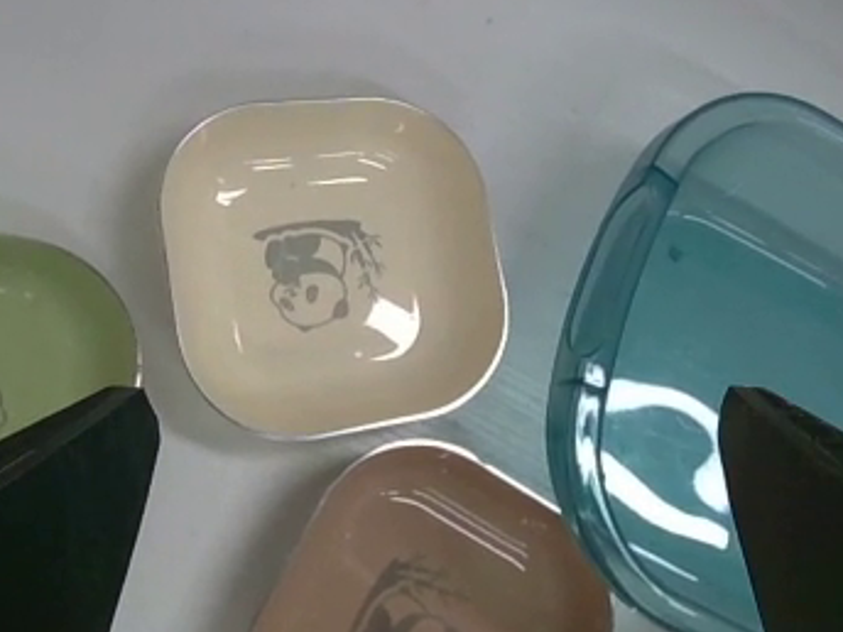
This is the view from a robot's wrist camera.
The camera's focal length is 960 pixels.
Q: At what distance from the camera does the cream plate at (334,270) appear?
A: In this image, the depth of the cream plate at (334,270) is roughly 438 mm.
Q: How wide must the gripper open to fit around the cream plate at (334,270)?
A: For the cream plate at (334,270), the width is 150 mm.
